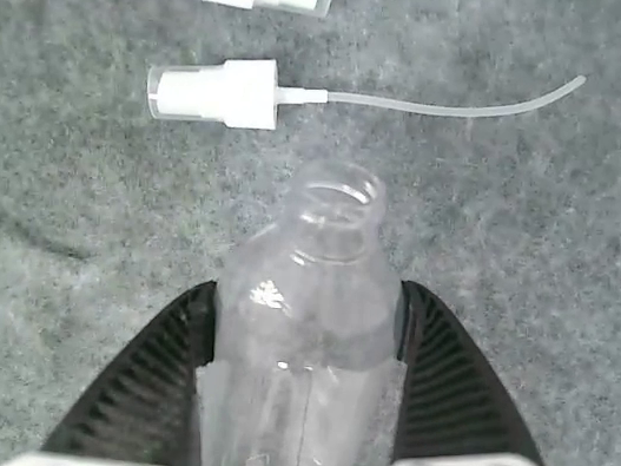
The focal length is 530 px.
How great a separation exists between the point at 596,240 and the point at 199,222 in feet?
0.523

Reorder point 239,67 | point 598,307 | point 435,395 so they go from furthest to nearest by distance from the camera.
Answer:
point 598,307 → point 239,67 → point 435,395

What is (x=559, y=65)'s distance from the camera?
0.199 m

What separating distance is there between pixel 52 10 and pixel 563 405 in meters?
0.255

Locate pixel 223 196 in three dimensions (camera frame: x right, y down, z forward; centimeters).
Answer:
(-3.3, -1.4, 20.4)

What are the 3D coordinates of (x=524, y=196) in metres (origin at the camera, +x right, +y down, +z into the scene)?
(0.085, -0.015, 0.209)

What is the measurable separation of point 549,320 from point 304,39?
15.1cm

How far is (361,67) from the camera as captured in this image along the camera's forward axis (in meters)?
0.197

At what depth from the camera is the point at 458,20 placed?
19.5cm

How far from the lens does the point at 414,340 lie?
117 mm

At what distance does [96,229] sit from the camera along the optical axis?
203 mm

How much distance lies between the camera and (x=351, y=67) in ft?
0.646

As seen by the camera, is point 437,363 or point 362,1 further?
point 362,1

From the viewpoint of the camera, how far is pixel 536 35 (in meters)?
0.197

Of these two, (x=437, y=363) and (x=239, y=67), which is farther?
(x=239, y=67)

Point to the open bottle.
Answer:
[316,227]

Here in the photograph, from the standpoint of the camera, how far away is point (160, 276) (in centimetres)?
20.8

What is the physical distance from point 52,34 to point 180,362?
0.469 ft
